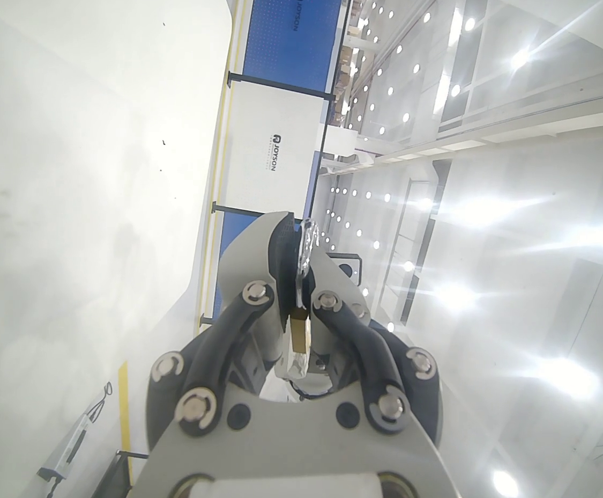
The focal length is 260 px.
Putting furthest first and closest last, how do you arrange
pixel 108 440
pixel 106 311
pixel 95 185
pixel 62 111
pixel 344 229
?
pixel 344 229 → pixel 108 440 → pixel 106 311 → pixel 95 185 → pixel 62 111

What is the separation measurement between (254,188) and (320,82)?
4.397ft

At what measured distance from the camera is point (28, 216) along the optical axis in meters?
0.17

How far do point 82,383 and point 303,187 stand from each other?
2.82m

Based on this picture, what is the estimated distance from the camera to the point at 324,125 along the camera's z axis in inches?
107.96

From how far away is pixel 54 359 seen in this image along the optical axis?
0.722 ft

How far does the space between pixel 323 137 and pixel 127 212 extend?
2.80 m

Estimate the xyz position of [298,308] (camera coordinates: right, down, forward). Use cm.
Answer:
(-0.2, 3.3, 14.2)

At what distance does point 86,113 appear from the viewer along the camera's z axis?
0.20 meters

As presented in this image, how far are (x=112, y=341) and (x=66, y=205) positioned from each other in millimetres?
204

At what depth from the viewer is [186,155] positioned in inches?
17.16

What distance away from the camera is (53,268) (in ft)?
0.65

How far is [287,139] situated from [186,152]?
2.57 meters

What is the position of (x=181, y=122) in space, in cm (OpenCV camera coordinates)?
(-18.5, -19.4, 38.2)

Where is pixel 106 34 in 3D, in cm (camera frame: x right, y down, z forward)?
(-16.3, -17.9, 19.3)

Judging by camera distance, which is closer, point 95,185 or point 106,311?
point 95,185

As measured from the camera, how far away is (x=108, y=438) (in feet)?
4.87

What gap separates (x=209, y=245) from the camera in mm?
3194

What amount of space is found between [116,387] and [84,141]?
74.70 inches

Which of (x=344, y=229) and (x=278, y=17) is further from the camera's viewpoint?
(x=344, y=229)

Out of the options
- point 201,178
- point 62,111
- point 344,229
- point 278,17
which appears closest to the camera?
point 62,111

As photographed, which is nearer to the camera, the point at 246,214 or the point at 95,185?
the point at 95,185

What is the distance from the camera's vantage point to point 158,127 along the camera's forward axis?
318mm
